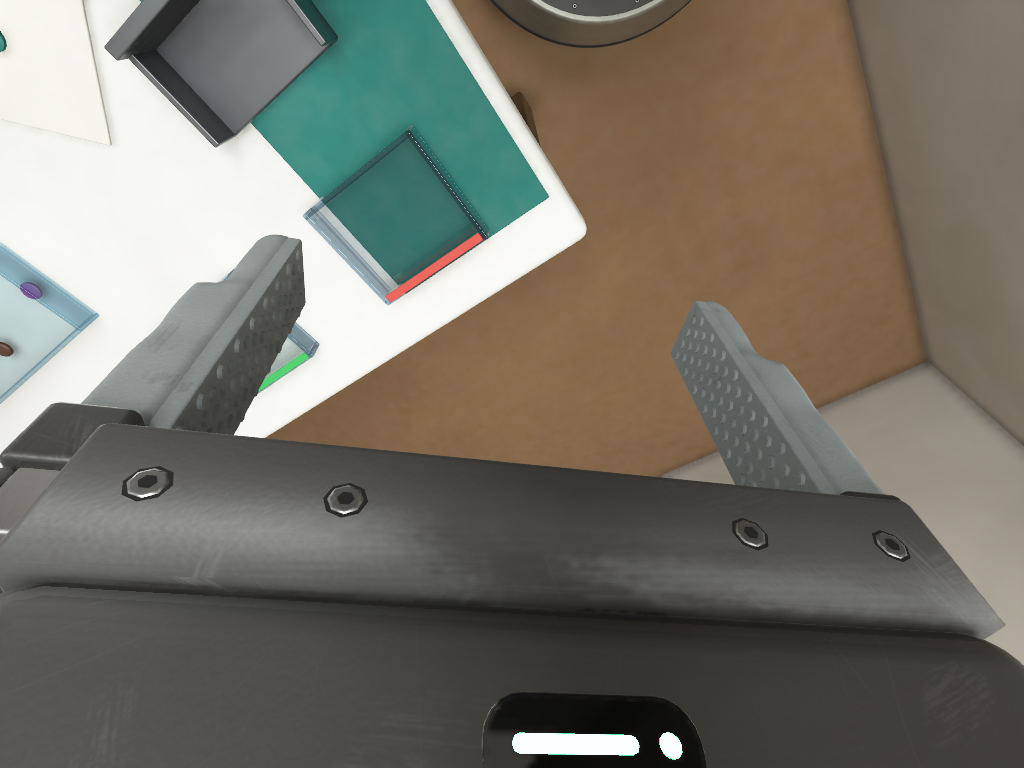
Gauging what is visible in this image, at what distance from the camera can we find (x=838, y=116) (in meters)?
1.286

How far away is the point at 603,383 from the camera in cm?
179.1

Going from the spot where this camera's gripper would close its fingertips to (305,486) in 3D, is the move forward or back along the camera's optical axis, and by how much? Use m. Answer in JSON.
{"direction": "back", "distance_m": 0.091}

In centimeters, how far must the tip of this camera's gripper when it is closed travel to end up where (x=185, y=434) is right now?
10.1

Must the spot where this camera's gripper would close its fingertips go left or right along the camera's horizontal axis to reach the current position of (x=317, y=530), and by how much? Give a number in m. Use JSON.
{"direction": "left", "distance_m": 0.018}

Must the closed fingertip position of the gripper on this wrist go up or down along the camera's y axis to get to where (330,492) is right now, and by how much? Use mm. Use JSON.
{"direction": "down", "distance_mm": 37}

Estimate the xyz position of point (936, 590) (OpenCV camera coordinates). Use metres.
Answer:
(0.053, 0.026, 0.065)

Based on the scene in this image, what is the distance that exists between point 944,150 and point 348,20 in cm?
122.1

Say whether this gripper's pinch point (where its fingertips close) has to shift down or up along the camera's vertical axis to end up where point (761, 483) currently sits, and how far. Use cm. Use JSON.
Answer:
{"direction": "down", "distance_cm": 4.6}

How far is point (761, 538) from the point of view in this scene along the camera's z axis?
66 millimetres

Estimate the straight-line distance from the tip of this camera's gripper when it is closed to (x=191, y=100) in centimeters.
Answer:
63.1

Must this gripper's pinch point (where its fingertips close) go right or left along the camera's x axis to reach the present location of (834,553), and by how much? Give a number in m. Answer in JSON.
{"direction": "right", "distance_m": 0.044}

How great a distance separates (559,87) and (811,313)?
1.042m

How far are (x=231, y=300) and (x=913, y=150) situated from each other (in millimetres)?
1566

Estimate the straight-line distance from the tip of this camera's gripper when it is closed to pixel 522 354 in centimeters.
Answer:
156.2

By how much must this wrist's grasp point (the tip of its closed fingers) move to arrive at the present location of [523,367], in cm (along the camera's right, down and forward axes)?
(4.1, -3.1, 159.2)

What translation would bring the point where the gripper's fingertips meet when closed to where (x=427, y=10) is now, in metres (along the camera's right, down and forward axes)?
(-0.088, -0.378, 0.406)

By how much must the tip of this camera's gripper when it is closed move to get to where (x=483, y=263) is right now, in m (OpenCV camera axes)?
(-0.038, -0.148, 0.589)

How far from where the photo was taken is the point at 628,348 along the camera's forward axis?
67.04 inches

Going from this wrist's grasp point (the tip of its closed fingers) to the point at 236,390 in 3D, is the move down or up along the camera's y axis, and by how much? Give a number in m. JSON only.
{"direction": "down", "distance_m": 0.025}
